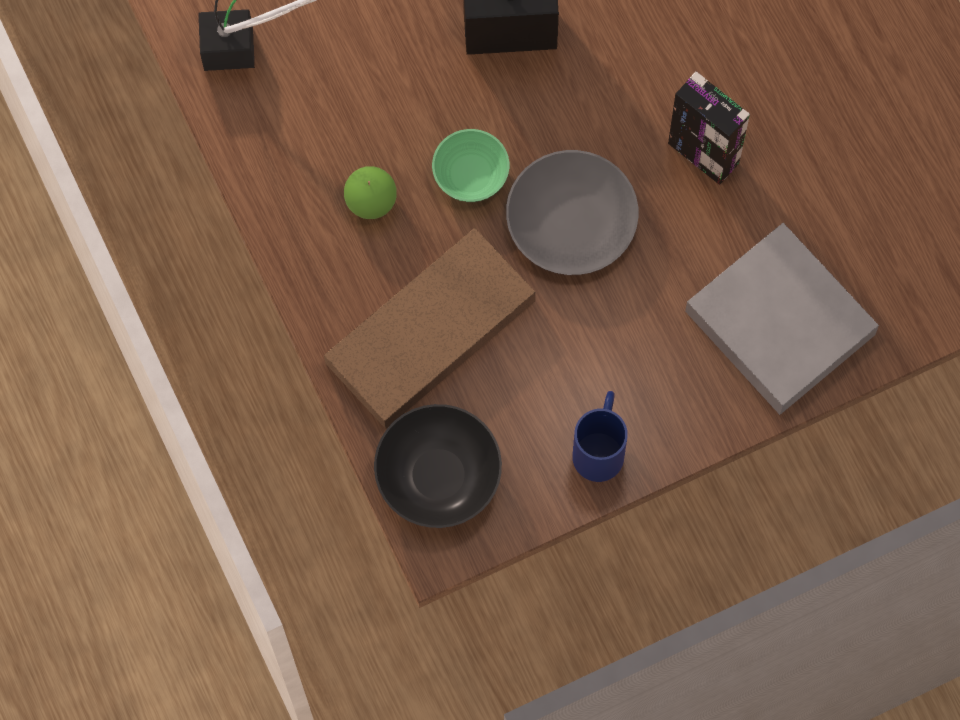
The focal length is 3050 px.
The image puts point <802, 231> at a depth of 397 centimeters.
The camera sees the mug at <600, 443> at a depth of 388 centimeters.
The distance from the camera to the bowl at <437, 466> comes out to 387 centimeters.
